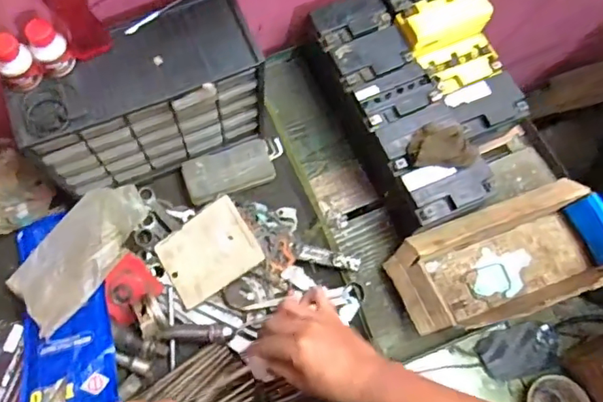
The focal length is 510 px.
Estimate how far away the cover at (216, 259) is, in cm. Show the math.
Edges: (168, 276), (247, 224)
Actual size ~ 12.6 cm
Size in the image = sqrt((247 - 168)**2 + (276 - 224)**2) = 95 px
Distance from the camera = focal length * actual size / size in the image = 510 * 12.6 / 95 = 67.6 cm
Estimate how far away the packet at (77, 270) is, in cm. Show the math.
Edges: (139, 194), (26, 311)
Actual size ~ 22.2 cm
Size in the image = sqrt((139 - 26)**2 + (311 - 194)**2) = 163 px
Distance from the camera = focal length * actual size / size in the image = 510 * 22.2 / 163 = 69.5 cm
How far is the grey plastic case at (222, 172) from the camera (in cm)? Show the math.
Edges: (185, 185), (274, 155)
Actual size ~ 14.0 cm
Size in the image = sqrt((274 - 185)**2 + (185 - 155)**2) = 94 px
Distance from the camera = focal length * actual size / size in the image = 510 * 14.0 / 94 = 76.0 cm
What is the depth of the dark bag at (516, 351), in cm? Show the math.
Edges: (481, 363), (558, 338)
Actual size ~ 21.3 cm
Size in the image = sqrt((558 - 481)**2 + (363 - 338)**2) = 81 px
Distance from the camera = focal length * actual size / size in the image = 510 * 21.3 / 81 = 134.1 cm
